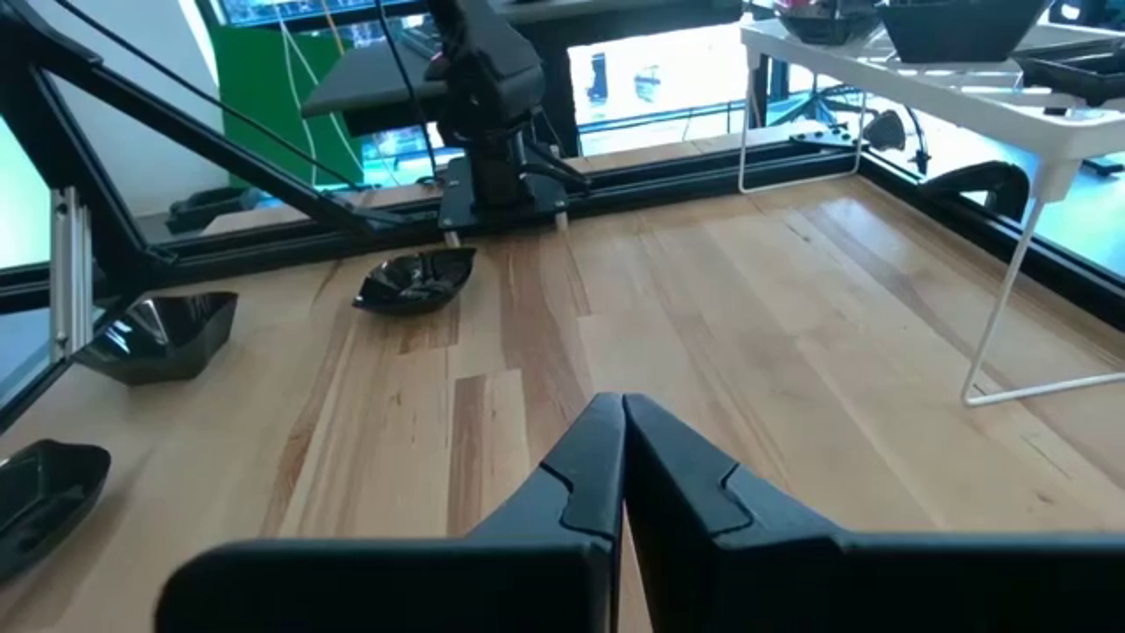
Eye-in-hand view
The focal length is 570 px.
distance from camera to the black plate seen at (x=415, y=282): 0.457 m
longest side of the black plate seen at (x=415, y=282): 0.085 m
